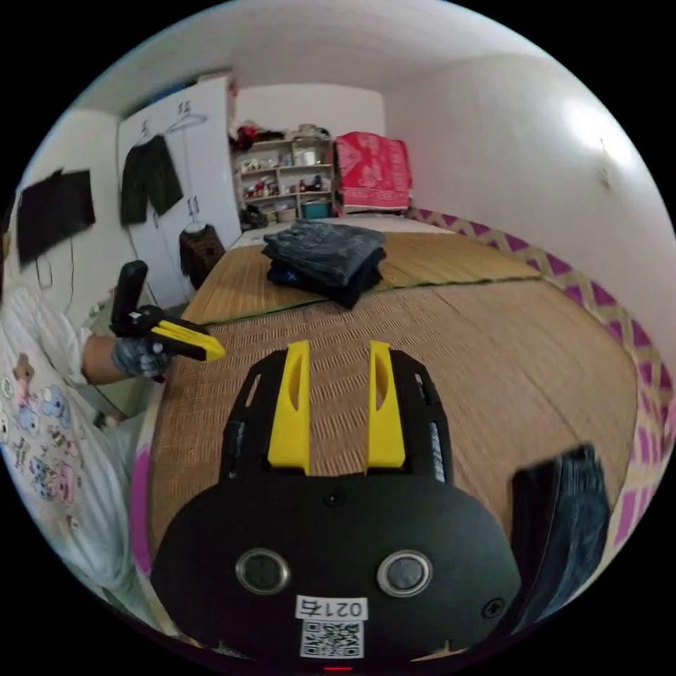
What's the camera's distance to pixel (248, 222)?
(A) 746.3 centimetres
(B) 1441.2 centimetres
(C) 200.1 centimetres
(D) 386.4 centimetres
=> C
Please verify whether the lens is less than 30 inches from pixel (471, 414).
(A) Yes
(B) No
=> A
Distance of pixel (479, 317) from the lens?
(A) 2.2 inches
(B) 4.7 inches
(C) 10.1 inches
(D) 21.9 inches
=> D
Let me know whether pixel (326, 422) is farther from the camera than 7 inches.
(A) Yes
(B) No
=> A
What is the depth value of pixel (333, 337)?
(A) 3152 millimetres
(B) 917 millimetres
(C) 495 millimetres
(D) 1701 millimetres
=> C
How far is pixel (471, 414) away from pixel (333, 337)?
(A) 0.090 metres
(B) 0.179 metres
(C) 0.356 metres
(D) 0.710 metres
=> C
